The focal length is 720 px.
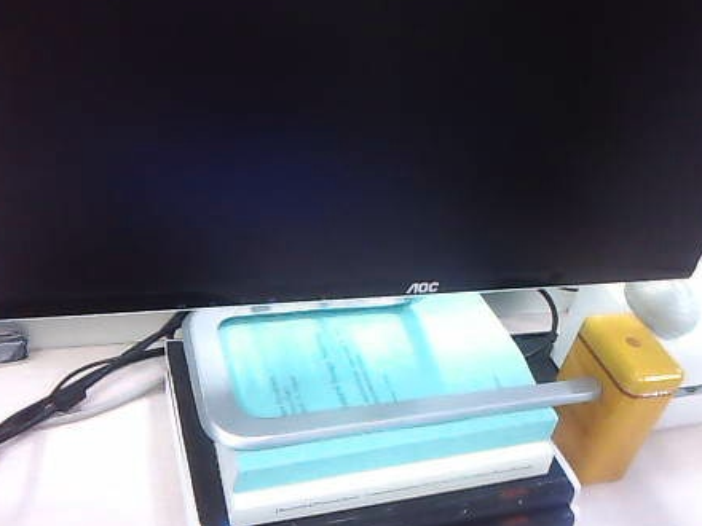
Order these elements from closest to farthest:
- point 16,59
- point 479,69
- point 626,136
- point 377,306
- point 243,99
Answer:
point 16,59 → point 243,99 → point 479,69 → point 626,136 → point 377,306

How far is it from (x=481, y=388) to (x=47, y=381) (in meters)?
0.357

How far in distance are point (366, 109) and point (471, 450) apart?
0.279 m

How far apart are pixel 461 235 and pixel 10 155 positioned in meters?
0.268

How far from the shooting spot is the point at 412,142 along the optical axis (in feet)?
1.410

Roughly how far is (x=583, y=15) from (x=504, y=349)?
0.296 metres

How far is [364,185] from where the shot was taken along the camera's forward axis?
43.9 cm

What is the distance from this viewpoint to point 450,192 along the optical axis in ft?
1.517

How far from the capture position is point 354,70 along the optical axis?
0.391m

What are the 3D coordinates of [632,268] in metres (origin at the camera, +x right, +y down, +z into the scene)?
(0.228, 0.004, 0.569)

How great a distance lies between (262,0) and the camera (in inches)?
13.95

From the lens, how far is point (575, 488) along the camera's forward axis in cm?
57.0

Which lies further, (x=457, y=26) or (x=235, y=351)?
(x=235, y=351)

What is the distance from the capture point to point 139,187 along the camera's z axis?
39.8 cm

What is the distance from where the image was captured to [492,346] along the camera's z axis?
0.611 m

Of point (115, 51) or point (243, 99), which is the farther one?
point (243, 99)

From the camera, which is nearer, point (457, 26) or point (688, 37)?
point (457, 26)

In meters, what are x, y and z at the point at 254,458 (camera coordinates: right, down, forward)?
(-0.062, 0.127, 0.480)

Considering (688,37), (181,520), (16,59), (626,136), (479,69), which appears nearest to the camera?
(16,59)

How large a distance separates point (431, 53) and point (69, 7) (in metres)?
0.178

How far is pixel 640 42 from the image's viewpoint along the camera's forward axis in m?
0.433

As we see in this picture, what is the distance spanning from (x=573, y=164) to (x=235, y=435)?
0.288 meters

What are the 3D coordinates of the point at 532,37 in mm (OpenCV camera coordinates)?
(104, -130, 409)
